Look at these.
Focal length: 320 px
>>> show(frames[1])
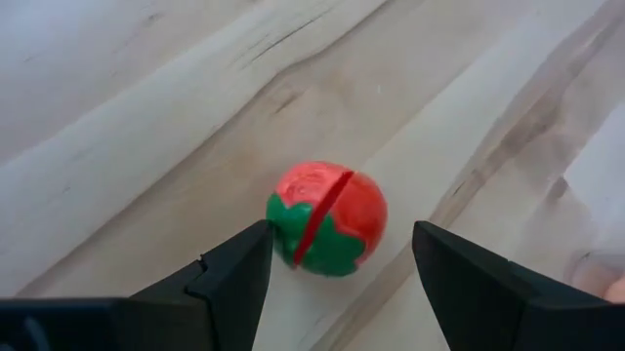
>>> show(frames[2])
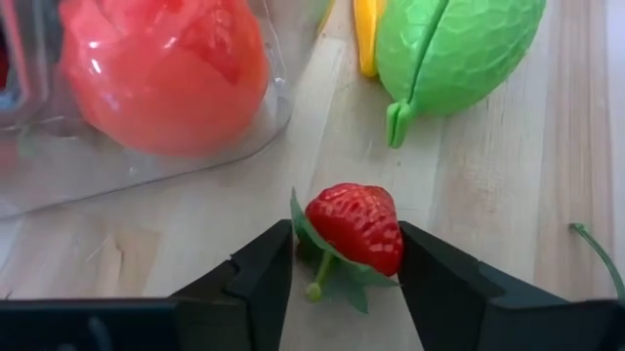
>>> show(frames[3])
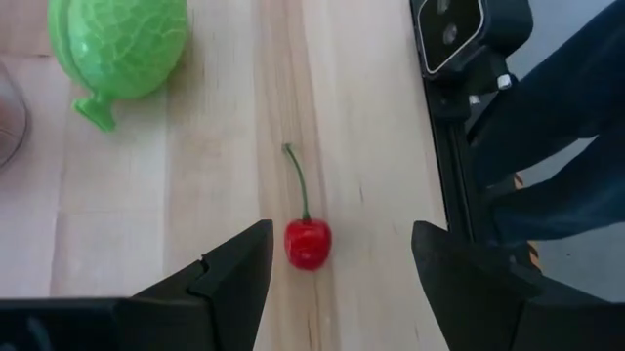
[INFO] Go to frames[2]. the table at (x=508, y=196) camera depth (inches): 5
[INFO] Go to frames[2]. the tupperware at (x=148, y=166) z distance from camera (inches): 4
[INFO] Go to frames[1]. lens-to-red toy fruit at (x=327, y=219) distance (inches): 4
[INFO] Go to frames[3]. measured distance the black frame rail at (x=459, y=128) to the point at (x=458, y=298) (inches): 5
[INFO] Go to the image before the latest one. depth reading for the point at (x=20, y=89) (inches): 4
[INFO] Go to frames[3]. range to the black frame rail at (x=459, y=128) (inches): 7
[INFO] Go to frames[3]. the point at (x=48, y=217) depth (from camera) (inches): 6
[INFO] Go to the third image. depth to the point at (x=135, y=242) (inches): 6
